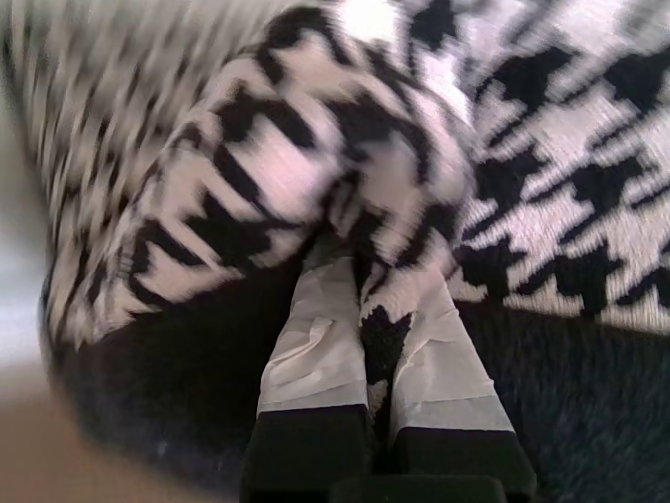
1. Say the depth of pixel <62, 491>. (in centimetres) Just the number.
26.8
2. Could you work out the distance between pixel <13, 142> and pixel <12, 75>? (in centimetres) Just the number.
3.8
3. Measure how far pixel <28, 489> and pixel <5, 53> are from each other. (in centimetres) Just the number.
23.9
